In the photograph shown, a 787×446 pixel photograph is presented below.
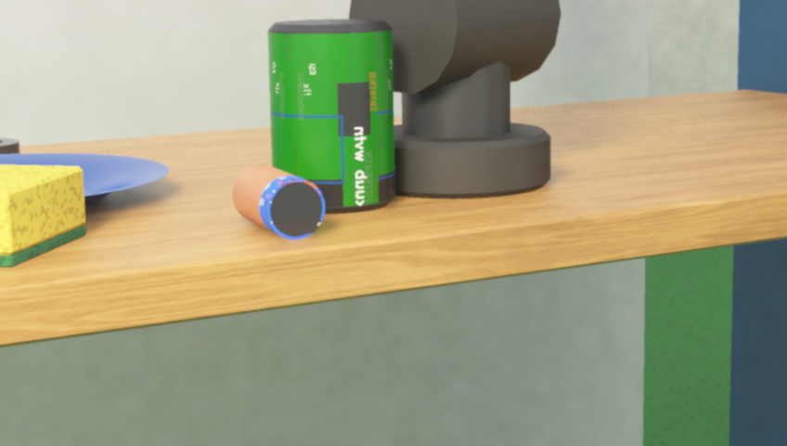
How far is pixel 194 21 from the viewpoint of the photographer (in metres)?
1.473

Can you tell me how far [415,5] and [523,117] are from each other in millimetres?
446

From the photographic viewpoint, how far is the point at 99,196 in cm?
92.4

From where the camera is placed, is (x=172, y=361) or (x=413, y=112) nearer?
(x=413, y=112)

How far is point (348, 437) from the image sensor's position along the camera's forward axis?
1626 millimetres

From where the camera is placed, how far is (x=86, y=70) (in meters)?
1.430

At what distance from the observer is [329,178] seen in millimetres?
879

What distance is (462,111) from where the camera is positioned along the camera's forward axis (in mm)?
944

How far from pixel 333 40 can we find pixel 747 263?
84.5 centimetres

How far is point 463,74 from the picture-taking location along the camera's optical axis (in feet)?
3.063

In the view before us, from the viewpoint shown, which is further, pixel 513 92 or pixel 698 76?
pixel 698 76

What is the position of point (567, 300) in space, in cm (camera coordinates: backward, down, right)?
(-173.6, 8.9, 19.9)

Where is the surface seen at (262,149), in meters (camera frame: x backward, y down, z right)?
(-1.176, -0.057, -0.102)

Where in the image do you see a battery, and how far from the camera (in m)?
[278, 202], 0.804 m

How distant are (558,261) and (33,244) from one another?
0.956 ft

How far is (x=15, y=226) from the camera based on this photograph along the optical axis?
754 mm

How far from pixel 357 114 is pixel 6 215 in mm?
221
